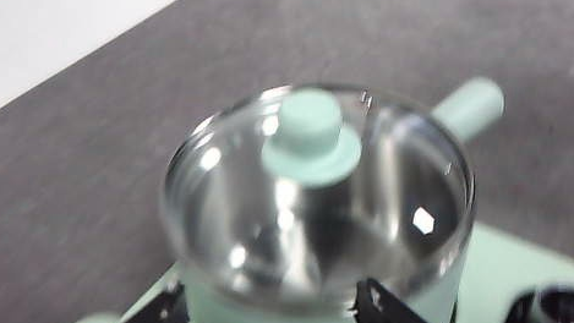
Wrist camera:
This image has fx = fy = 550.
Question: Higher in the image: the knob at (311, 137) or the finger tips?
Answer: the knob at (311, 137)

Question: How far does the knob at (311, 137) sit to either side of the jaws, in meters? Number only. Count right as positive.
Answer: 0.02

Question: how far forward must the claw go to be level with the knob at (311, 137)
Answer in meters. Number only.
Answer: 0.13

